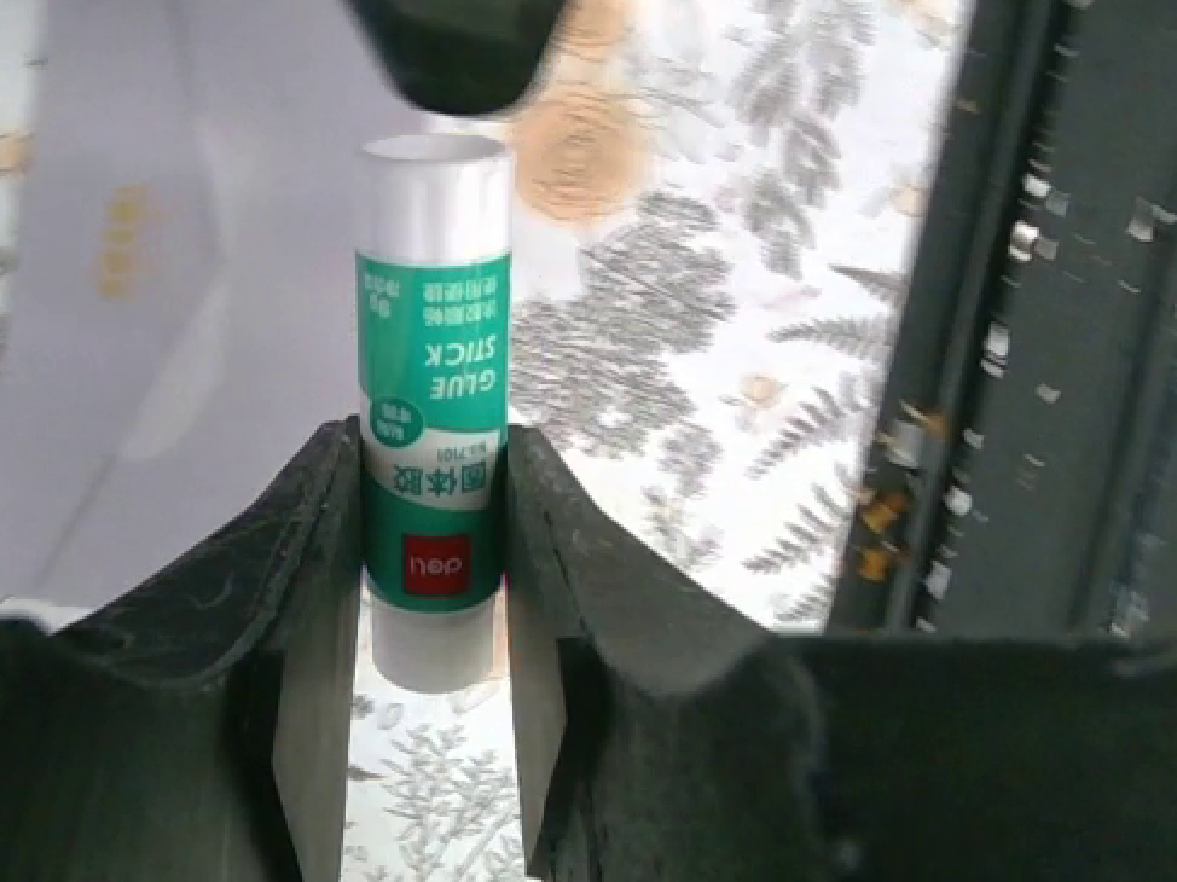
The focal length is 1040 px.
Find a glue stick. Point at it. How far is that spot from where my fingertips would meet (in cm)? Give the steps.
Where the fingertips would meet: at (434, 446), depth ≈ 14.9 cm
Glue stick: at (433, 426), depth ≈ 12.6 cm
Forward = object depth - fingertip depth = 12.6 - 14.9 = -2.3 cm
Right of the fingertips ≈ 0.0 cm
Down from the fingertips ≈ -0.5 cm
Total distance = √(forward² + right² + down²) = √((-2.3)² + 0.0² + (-0.5)²) = 2.4 cm
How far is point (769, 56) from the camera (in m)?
0.307
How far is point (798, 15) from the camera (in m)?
0.306
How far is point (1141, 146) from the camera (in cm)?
31.4
